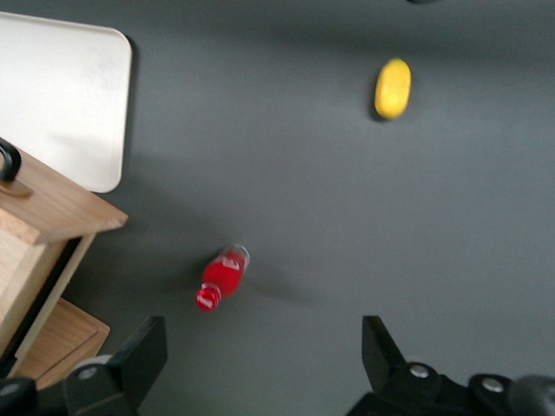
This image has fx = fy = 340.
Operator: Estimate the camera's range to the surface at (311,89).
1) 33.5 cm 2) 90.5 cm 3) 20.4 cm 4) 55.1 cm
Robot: 4
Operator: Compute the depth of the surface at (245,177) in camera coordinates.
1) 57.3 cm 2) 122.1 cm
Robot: 1
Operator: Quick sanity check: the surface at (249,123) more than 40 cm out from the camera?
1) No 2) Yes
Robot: 2
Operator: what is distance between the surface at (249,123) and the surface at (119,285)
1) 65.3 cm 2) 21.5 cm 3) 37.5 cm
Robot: 3
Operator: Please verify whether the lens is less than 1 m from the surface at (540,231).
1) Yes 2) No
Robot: 1
